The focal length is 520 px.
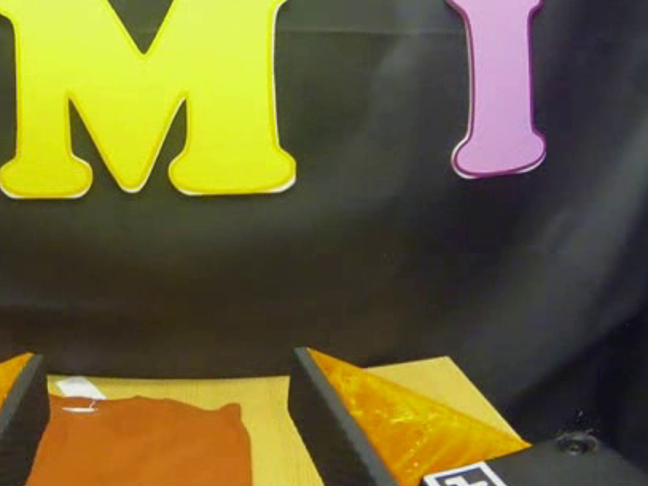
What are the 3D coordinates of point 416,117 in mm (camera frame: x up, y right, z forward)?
(178, 127, 647)

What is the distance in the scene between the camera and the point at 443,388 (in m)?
0.766

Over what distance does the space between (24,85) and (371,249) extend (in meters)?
0.517

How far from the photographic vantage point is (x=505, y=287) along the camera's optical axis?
80.6 cm

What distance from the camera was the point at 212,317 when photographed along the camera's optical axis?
71.5 cm

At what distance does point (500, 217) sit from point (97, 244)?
1.886ft

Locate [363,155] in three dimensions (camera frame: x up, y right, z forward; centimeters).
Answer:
(12.4, 5.3, 64.6)

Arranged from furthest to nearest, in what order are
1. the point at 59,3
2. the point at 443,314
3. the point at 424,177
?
the point at 443,314 → the point at 424,177 → the point at 59,3

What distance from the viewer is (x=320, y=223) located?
665 millimetres

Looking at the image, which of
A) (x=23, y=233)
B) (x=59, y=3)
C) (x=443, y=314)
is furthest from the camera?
(x=443, y=314)

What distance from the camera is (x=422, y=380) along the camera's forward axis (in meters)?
0.790

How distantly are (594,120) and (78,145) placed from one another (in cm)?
76.9

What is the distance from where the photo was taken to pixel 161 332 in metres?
0.707

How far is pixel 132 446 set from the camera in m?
0.567

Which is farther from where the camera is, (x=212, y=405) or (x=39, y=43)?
(x=212, y=405)

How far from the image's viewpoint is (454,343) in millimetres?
841

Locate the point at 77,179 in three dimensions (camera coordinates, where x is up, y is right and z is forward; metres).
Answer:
(0.082, -0.295, 0.557)

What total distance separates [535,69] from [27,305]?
82.7cm

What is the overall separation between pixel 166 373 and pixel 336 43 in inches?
23.14

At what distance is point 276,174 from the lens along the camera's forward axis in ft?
2.035

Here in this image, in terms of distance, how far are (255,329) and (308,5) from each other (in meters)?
0.508

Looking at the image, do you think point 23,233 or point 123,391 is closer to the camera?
point 23,233
